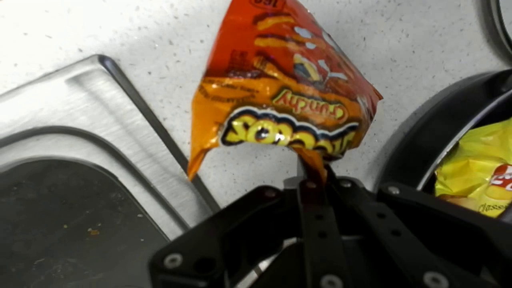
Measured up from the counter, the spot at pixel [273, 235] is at 4.7 inches.
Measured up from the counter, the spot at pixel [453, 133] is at 2.1 inches.
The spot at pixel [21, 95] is 0.0 inches above the counter.
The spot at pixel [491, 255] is 6.4 inches above the counter.
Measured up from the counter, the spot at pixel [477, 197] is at 2.1 inches.
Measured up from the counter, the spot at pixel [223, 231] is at 5.1 inches.
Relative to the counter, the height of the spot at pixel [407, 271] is 6.6 inches.
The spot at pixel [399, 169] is 1.1 inches above the counter.
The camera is 8.1 inches above the counter.
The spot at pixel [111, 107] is 0.0 inches above the counter.
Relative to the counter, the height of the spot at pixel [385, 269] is 6.3 inches.
